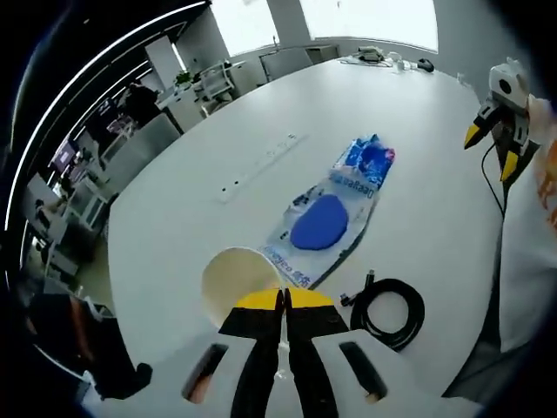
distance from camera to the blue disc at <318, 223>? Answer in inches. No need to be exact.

12 inches

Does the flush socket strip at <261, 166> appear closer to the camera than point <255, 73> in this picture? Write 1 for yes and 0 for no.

1

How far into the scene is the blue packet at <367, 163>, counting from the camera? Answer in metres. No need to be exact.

0.35 metres

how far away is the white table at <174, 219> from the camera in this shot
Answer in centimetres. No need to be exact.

41 centimetres

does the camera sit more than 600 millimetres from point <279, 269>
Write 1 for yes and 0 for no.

0

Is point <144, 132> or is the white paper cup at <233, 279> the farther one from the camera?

Point <144, 132>

